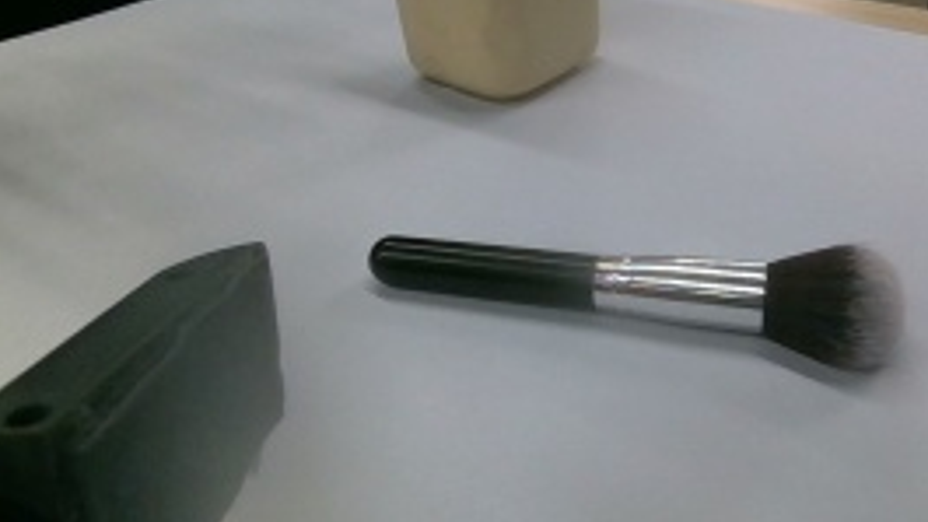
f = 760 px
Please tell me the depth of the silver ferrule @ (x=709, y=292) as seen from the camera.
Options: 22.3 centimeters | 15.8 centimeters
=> 22.3 centimeters
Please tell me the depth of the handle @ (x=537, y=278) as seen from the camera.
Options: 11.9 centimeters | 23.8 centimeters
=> 23.8 centimeters
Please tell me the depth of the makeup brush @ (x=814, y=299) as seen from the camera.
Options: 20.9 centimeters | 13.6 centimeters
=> 20.9 centimeters
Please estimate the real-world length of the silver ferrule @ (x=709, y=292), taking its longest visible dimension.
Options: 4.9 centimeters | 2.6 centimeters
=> 4.9 centimeters
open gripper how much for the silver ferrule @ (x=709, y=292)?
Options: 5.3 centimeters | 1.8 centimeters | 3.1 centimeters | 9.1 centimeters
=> 1.8 centimeters
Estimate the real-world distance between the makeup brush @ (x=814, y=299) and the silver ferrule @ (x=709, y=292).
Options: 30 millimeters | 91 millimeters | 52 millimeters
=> 30 millimeters
